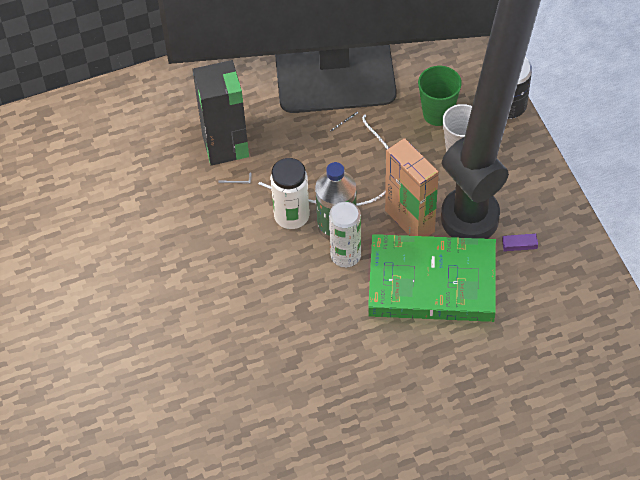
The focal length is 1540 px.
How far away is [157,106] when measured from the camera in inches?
113.85

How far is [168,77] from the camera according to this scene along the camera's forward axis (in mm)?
2929

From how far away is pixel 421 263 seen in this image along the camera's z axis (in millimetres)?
2653

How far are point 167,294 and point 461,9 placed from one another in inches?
29.12

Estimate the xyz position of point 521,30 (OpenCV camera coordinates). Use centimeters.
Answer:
(30.1, -31.3, 230.2)

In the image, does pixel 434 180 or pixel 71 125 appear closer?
pixel 434 180

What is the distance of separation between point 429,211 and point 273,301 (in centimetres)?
31.0

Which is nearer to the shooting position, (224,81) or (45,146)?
(224,81)

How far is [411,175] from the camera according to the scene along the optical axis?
8.421ft

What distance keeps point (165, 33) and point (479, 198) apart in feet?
2.129

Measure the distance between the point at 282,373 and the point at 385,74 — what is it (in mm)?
653

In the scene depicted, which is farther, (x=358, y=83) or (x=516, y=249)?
(x=358, y=83)

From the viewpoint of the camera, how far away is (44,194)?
279.0 cm

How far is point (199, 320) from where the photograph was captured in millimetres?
2640

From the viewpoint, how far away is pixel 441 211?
271.7 cm

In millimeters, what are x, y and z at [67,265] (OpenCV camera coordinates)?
(-443, 45, 2707)

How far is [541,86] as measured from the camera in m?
3.703

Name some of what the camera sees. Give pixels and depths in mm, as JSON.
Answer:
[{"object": "jar", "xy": [290, 193], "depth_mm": 2635}, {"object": "can", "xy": [345, 234], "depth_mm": 2595}]
